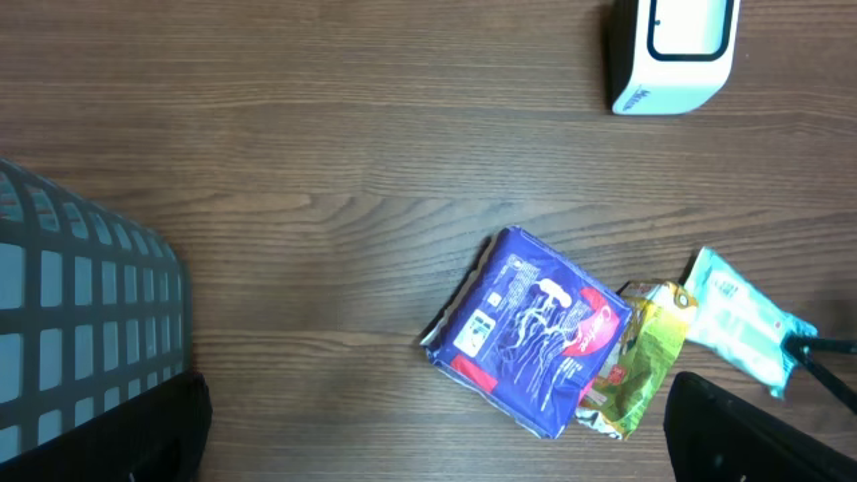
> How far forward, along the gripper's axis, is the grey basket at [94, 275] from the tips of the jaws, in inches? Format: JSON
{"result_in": 5.1}
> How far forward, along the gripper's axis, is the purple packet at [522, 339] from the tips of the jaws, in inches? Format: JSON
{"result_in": 7.8}
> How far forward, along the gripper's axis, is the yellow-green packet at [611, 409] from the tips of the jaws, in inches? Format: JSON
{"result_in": 7.0}
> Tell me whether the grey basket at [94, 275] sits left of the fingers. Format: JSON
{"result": true}
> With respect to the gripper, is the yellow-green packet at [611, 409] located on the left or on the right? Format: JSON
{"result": "right"}
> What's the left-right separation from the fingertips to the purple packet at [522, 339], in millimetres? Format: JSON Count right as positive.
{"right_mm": 71}
